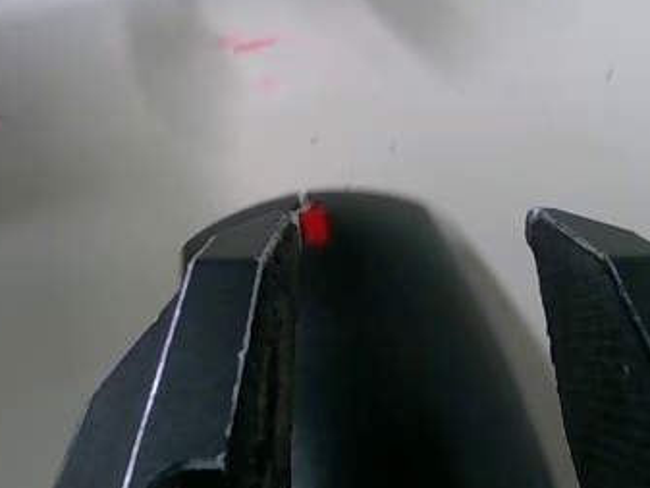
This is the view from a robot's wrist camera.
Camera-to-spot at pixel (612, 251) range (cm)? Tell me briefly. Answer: Approximately 7.7 centimetres.
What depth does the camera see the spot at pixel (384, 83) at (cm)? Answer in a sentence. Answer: It's about 22.0 centimetres away.
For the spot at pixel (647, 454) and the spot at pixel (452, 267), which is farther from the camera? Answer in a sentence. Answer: The spot at pixel (452, 267) is deeper.
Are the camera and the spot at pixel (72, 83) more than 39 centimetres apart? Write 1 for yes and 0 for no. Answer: 0
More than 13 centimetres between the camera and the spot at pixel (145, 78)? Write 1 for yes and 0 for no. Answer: 1
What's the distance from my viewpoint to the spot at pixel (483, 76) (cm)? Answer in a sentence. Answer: It's about 22.1 centimetres away.
